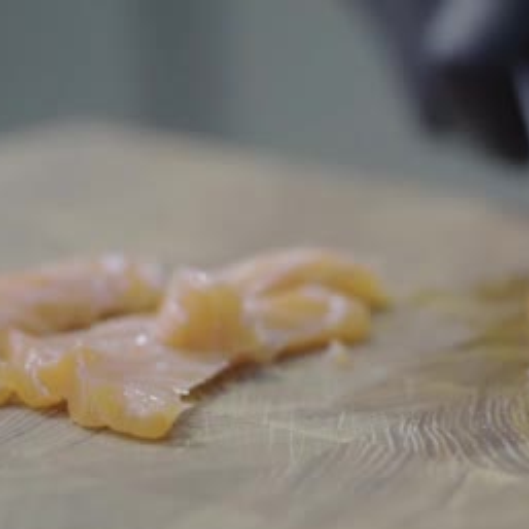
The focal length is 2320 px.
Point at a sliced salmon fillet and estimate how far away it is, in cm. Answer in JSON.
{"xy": [171, 350], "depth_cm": 50.2}
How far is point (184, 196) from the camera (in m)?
0.651
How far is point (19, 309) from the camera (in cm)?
51.2
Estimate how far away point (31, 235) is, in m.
0.608
